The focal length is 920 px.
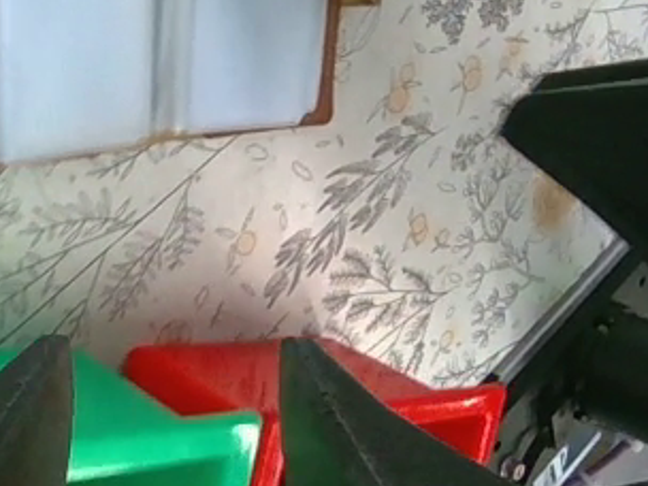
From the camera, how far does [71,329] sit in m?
0.288

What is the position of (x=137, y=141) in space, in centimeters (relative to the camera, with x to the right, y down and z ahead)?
(-5.6, -3.0, 26.8)

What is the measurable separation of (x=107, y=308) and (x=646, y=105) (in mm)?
170

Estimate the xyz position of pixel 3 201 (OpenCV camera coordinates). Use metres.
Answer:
(-0.094, -0.012, 0.257)

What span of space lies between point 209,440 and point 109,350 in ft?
0.269

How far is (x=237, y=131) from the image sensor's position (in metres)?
0.308

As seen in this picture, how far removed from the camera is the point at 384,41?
1.169ft

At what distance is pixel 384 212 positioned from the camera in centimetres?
38.6

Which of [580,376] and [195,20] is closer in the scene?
[195,20]

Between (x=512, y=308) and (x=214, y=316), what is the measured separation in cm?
20.0

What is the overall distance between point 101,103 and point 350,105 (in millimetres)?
126

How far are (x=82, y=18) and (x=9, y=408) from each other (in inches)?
6.33

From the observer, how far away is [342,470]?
0.298 feet

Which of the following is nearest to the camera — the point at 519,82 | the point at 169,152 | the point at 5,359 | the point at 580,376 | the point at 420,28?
the point at 5,359

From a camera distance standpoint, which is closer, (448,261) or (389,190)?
(389,190)

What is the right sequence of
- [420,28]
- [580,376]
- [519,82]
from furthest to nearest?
1. [580,376]
2. [519,82]
3. [420,28]

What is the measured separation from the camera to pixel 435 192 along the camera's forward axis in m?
0.408

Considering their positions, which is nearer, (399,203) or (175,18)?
(175,18)

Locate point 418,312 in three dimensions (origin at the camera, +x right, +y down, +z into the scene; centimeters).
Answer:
(4.1, 3.1, 42.5)

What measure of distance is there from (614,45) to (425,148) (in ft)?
0.477

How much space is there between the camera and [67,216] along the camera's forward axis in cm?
27.4

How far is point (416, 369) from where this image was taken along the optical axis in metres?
0.435

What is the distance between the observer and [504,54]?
0.415m
